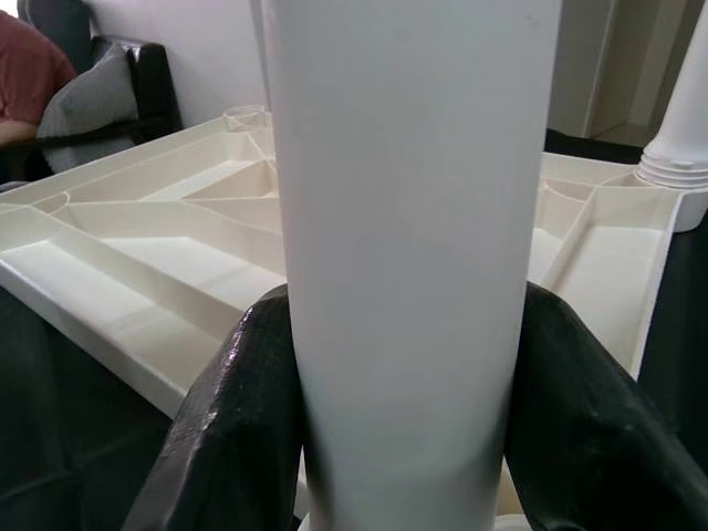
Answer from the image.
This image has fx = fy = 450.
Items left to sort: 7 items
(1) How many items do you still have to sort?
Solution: 7 items
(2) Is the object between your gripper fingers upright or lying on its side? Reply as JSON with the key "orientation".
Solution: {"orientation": "upright"}
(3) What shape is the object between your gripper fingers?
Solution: Roughly cylindrical
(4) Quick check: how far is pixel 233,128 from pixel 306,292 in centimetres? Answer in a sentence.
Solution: I get 47.5 cm.
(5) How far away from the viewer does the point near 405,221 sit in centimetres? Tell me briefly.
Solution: Close to 5.5 cm.
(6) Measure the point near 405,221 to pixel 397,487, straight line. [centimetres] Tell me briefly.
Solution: Just about 4.1 cm.
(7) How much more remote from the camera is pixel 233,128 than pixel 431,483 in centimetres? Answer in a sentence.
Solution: Pixel 233,128 is 42.8 cm farther back.
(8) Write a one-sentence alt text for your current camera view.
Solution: Two black gripper fingers hold a smooth white object in front of a cream tray with divided compartments.
